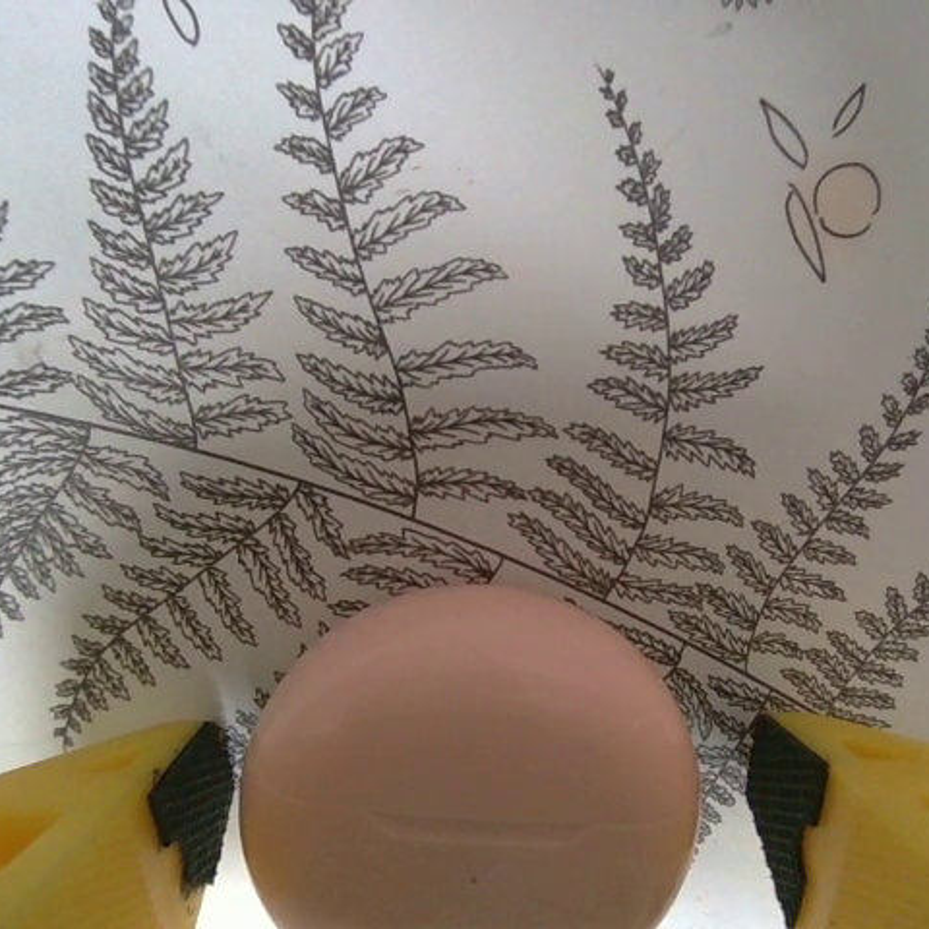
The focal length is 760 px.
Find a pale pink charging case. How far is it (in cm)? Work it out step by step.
Pixel: (473, 759)
Endpoints: (248, 757), (693, 757)
Size in pixels = 693 − 248 = 445 px
Real size ≈ 4.6 cm
Distance = focal length × real size ÷ size in pixels = 760 × 4.6 ÷ 445 = 7.9 cm
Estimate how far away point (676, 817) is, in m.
0.08
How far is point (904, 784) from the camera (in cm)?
7.1
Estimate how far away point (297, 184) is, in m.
0.07
